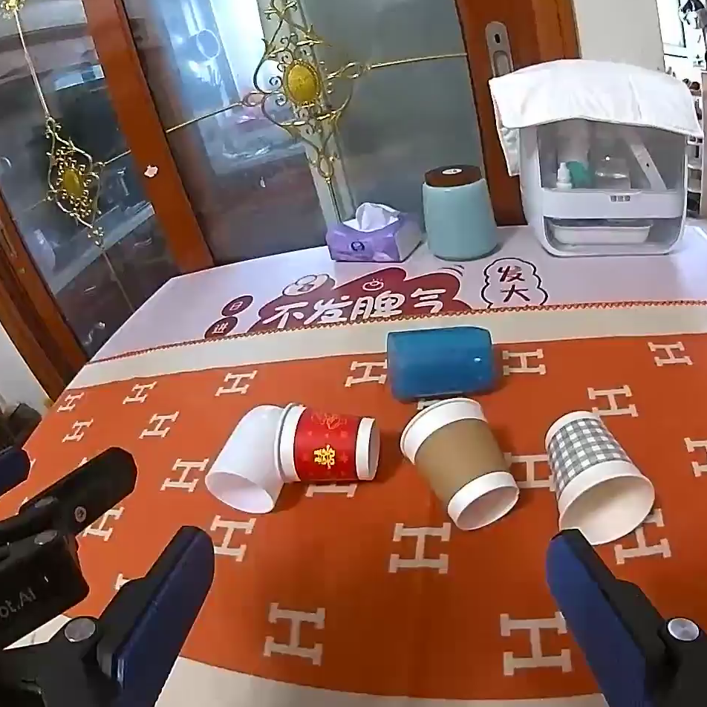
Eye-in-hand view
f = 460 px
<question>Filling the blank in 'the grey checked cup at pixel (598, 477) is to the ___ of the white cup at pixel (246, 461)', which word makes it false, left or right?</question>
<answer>left</answer>
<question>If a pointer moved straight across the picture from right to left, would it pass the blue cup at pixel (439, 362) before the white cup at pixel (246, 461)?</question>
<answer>yes</answer>
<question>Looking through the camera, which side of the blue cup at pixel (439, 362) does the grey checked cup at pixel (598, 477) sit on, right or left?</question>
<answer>right</answer>
